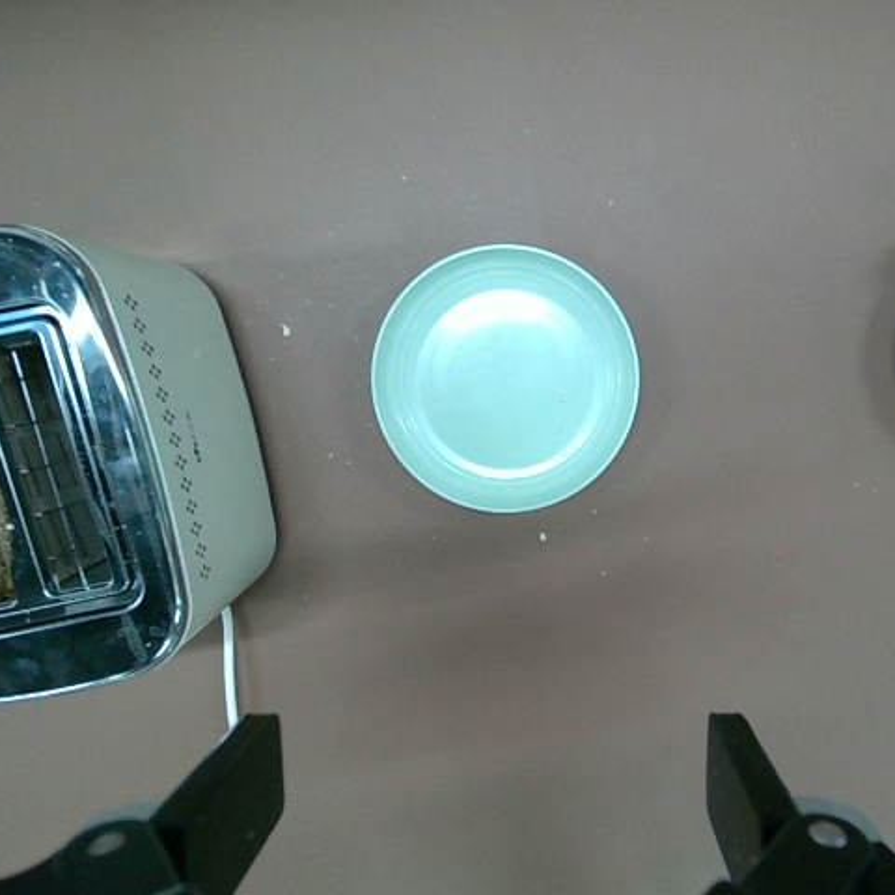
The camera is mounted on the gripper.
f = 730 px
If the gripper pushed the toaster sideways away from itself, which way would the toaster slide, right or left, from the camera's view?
Left.
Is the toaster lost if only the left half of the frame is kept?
No.
